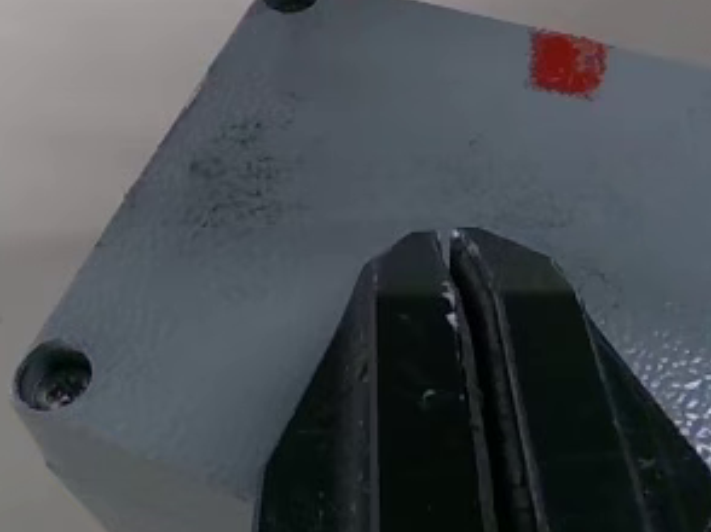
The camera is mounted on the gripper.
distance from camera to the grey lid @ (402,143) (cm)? 11.6 cm
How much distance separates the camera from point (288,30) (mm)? 125 mm
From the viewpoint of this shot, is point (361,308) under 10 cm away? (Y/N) Y
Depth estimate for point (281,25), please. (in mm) 125 mm
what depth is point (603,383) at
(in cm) 7.3 cm
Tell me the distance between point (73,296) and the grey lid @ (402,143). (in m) 0.043 m
